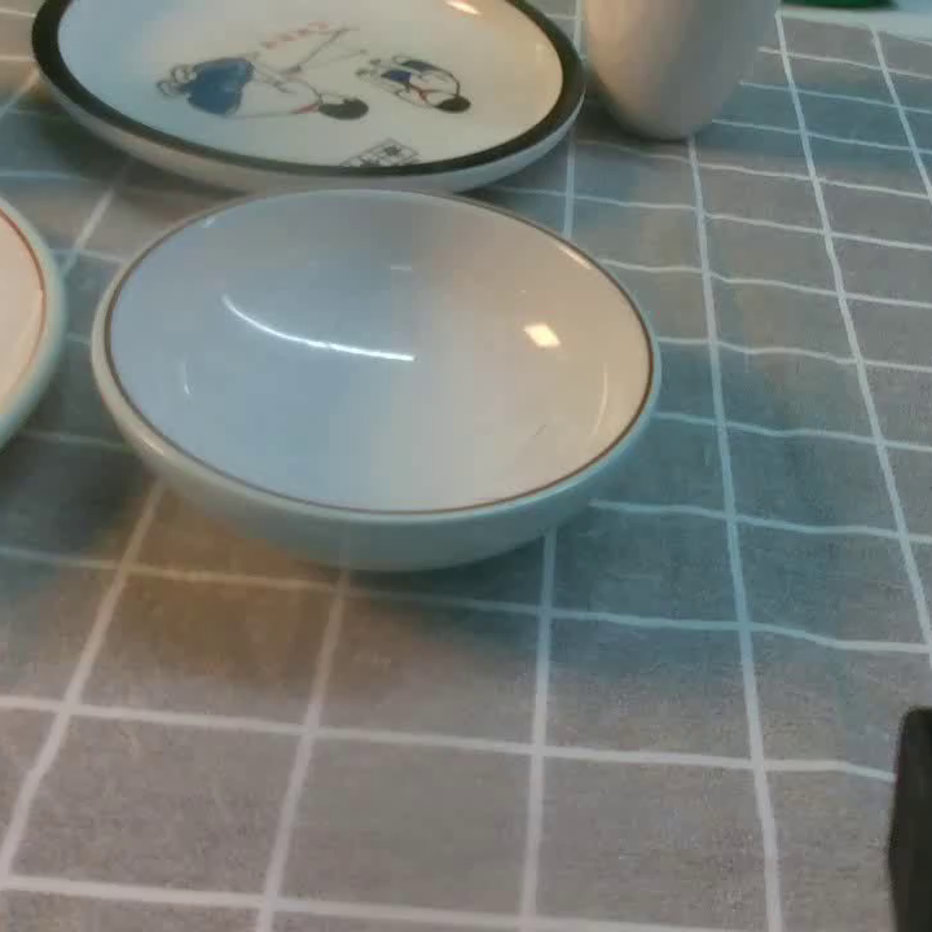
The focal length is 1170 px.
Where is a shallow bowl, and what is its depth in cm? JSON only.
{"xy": [373, 363], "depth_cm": 32.5}
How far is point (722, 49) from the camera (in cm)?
41.6
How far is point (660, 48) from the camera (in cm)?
40.8
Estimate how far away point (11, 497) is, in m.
0.281
